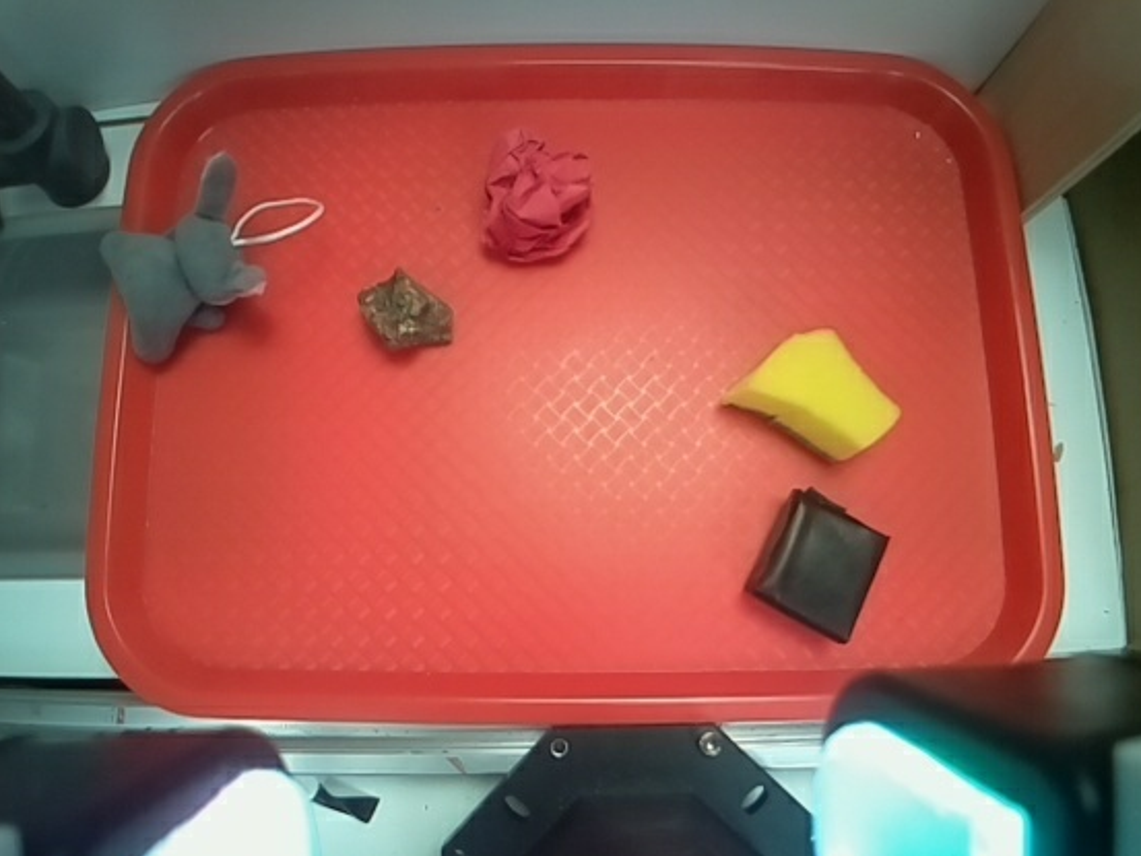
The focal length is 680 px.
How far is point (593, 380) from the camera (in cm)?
29.8
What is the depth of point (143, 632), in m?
0.281
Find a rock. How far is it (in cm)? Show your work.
Pixel: (403, 310)
Edges: (387, 280), (426, 348)
Apparent span = √((426 - 387)² + (348 - 280)²) = 78 px
True span ≈ 3.1 cm
Depth = focal length × true span / apparent span = 680 × 3.1 / 78 = 27.0 cm
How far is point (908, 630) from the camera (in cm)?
29.0
